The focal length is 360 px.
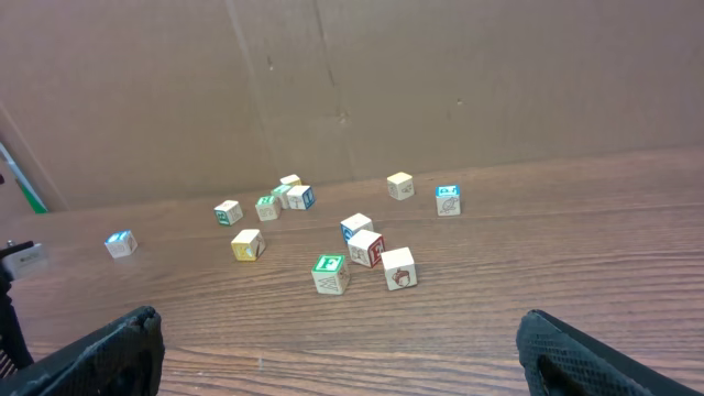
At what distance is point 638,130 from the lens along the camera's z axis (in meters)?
0.53

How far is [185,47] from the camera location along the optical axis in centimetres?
61.4

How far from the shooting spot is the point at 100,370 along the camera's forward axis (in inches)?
2.71

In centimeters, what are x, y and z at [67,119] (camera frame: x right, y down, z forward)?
(-61.3, -16.8, 77.0)

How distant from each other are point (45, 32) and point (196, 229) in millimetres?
492

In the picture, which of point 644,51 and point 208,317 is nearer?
point 208,317

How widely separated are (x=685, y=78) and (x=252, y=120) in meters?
0.66

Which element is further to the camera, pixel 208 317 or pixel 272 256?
pixel 272 256

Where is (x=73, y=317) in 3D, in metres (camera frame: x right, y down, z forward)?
(-0.349, 0.153, 0.448)

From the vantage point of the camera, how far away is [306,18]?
1.798 ft

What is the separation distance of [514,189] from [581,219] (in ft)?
0.35

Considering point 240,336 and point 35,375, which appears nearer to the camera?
point 35,375

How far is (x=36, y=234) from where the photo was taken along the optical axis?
2.428 ft

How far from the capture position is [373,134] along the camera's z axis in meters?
0.61

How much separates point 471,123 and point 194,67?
1.598ft

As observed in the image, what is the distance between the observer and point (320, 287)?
1.288ft

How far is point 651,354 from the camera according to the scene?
0.26m
